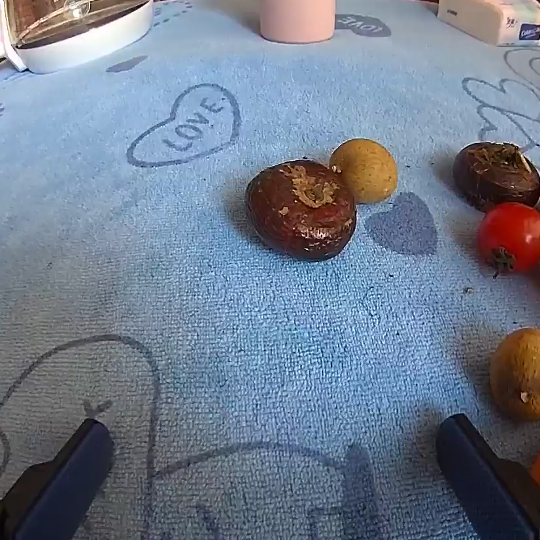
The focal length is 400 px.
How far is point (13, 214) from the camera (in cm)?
16.6
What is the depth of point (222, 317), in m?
0.132
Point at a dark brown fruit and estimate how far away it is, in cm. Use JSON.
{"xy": [301, 207], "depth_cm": 13.2}
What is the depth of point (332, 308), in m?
0.133
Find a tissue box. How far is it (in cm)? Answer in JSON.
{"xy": [497, 18], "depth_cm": 27.9}
